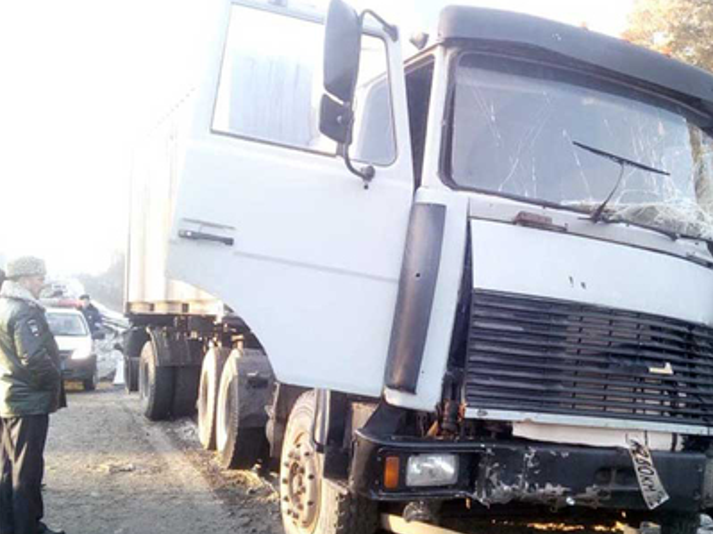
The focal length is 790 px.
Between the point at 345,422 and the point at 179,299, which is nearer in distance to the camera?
the point at 345,422

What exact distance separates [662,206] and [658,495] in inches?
58.3

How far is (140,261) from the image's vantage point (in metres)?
9.88

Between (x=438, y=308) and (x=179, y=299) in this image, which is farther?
(x=179, y=299)

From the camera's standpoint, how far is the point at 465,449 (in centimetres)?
340

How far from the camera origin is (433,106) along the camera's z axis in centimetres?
377

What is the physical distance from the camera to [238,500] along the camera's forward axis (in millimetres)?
6133

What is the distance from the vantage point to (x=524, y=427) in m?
3.47

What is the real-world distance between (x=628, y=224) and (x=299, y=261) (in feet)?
5.37

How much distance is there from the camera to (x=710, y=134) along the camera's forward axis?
14.9 feet

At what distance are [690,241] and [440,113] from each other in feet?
5.18

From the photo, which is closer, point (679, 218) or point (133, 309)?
point (679, 218)

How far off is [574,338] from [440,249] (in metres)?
0.72

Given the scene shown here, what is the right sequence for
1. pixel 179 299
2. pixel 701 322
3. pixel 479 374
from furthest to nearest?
1. pixel 179 299
2. pixel 701 322
3. pixel 479 374

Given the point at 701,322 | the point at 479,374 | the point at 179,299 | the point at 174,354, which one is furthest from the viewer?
the point at 174,354

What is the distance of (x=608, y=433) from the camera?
359 cm

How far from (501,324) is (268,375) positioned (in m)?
2.90

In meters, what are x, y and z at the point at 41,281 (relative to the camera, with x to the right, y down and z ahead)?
(-2.11, 0.10, 5.32)

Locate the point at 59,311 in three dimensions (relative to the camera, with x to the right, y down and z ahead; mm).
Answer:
(-5305, 799, 14193)

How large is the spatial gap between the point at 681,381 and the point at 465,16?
199 cm

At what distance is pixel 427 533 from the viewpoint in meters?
3.86

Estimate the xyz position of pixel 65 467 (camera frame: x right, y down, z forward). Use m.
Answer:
(-2.66, 1.83, 7.24)

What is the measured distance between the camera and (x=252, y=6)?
3.98m
